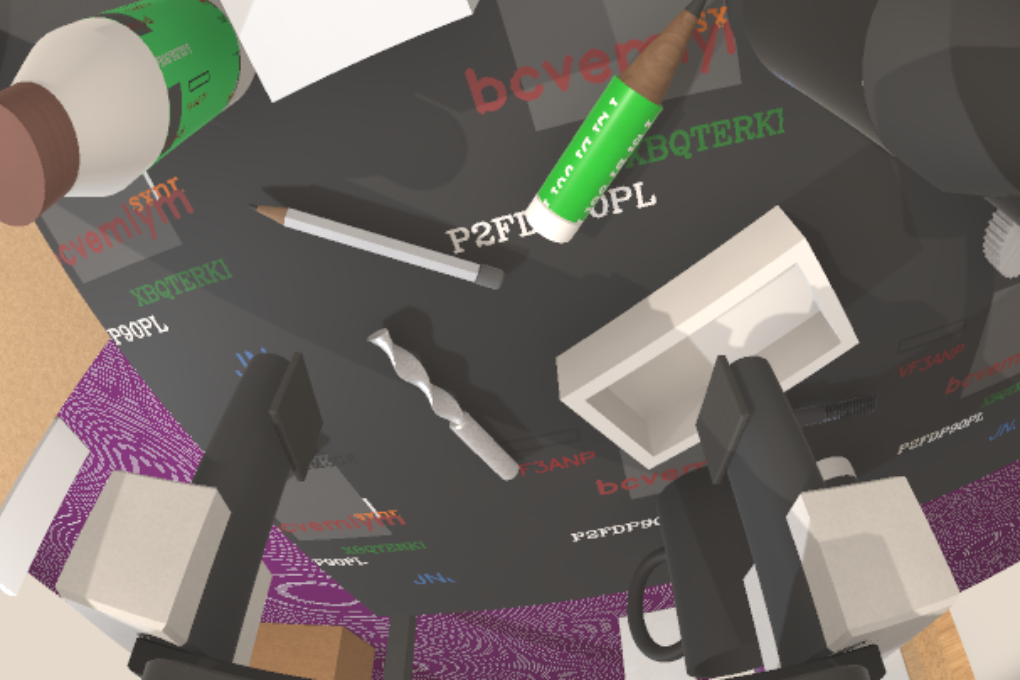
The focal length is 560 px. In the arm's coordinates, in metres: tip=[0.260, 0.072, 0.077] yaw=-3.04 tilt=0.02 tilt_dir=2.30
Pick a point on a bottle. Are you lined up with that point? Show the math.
Bottle: pixel (904, 47)
Where the gripper would land: (508, 187)
Error right in the image: about 0.072 m
Error up in the image: about 0.075 m
Image right, in the arm's axes = (cos(yaw), sin(yaw)) = (cos(-3.04), sin(-3.04)) = (-0.995, -0.101)
Image up, in the arm's axes = (-sin(yaw), cos(yaw)) = (0.101, -0.995)
Move = error right * image right + error up * image up = 0.072 * (-0.995, -0.101) + 0.075 * (0.101, -0.995) = (-0.064, -0.082) m
Goal = tip + move = (0.260, 0.072) + (-0.064, -0.082) = (0.196, -0.010) m
Distance to move = sqrt((-0.064)^2 + (-0.082)^2) = 0.104 m
Lined up (within 0.02 m)? 0.104 >= 0.02, so no
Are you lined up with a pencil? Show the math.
Pencil: pixel (384, 246)
Where the gripper would land: (508, 187)
Error right in the image: about -0.046 m
Error up in the image: about -0.020 m
Image right, in the arm's axes = (cos(yaw), sin(yaw)) = (cos(-3.04), sin(-3.04)) = (-0.995, -0.101)
Image up, in the arm's axes = (-sin(yaw), cos(yaw)) = (0.101, -0.995)
Move = error right * image right + error up * image up = -0.046 * (-0.995, -0.101) + (-0.020) * (0.101, -0.995) = (0.044, 0.025) m
Goal = tip + move = (0.260, 0.072) + (0.044, 0.025) = (0.304, 0.097) m
Distance to move = sqrt(0.044^2 + 0.025^2) = 0.051 m
Lined up (within 0.02 m)? 0.051 >= 0.02, so no
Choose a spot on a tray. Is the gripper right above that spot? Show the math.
Tray: pixel (685, 303)
Where the gripper would land: (508, 187)
Error right in the image: about 0.067 m
Error up in the image: about -0.040 m
Image right, in the arm's axes = (cos(yaw), sin(yaw)) = (cos(-3.04), sin(-3.04)) = (-0.995, -0.101)
Image up, in the arm's axes = (-sin(yaw), cos(yaw)) = (0.101, -0.995)
Move = error right * image right + error up * image up = 0.067 * (-0.995, -0.101) + (-0.040) * (0.101, -0.995) = (-0.071, 0.033) m
Goal = tip + move = (0.260, 0.072) + (-0.071, 0.033) = (0.189, 0.105) m
Distance to move = sqrt((-0.071)^2 + 0.033^2) = 0.078 m
Lined up (within 0.02 m)? 0.078 >= 0.02, so no
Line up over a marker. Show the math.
Marker: pixel (611, 132)
Where the gripper would land: (508, 187)
Error right in the image: about 0.032 m
Error up in the image: about 0.028 m
Image right, in the arm's axes = (cos(yaw), sin(yaw)) = (cos(-3.04), sin(-3.04)) = (-0.995, -0.101)
Image up, in the arm's axes = (-sin(yaw), cos(yaw)) = (0.101, -0.995)
Move = error right * image right + error up * image up = 0.032 * (-0.995, -0.101) + 0.028 * (0.101, -0.995) = (-0.029, -0.031) m
Goal = tip + move = (0.260, 0.072) + (-0.029, -0.031) = (0.231, 0.041) m
Distance to move = sqrt((-0.029)^2 + (-0.031)^2) = 0.042 m
Lined up before the move (within 0.02 m)? 0.042 >= 0.02, so no
